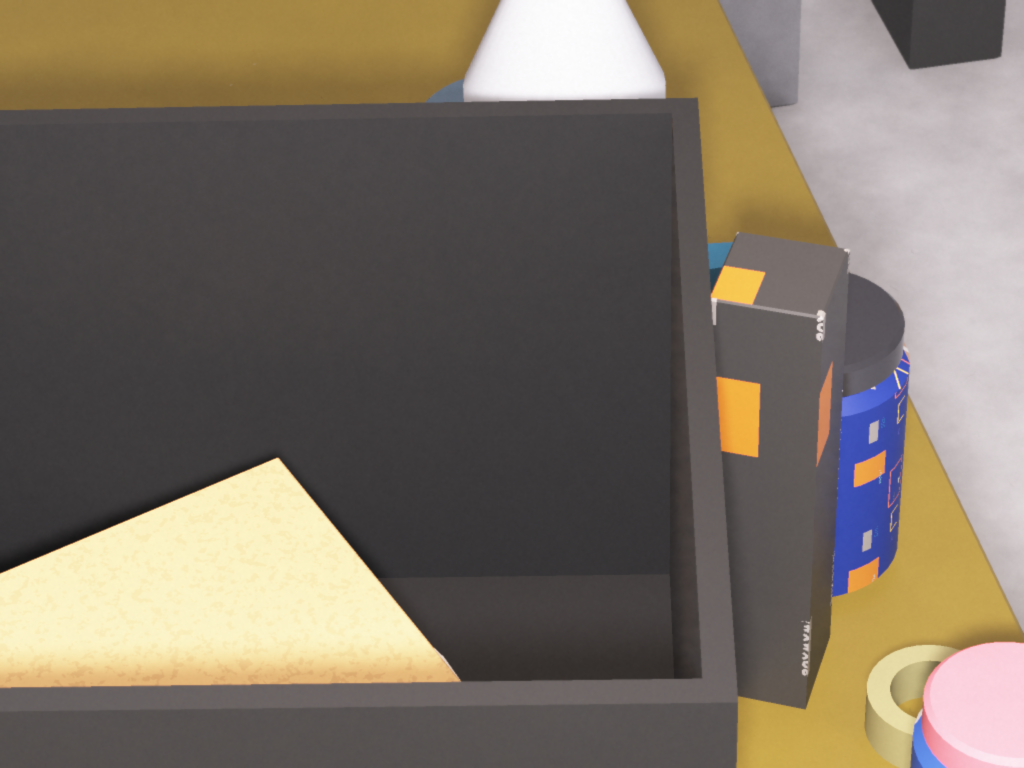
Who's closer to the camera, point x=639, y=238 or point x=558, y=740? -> Point x=558, y=740 is nearer.
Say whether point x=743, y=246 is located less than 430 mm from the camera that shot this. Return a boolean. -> False
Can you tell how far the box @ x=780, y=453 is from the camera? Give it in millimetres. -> Depth: 1043 mm.
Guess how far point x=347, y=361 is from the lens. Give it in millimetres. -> Point x=347, y=361 sits about 1109 mm away.
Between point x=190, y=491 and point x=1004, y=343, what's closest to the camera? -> That would be point x=190, y=491.
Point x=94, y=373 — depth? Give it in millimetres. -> About 1114 mm.
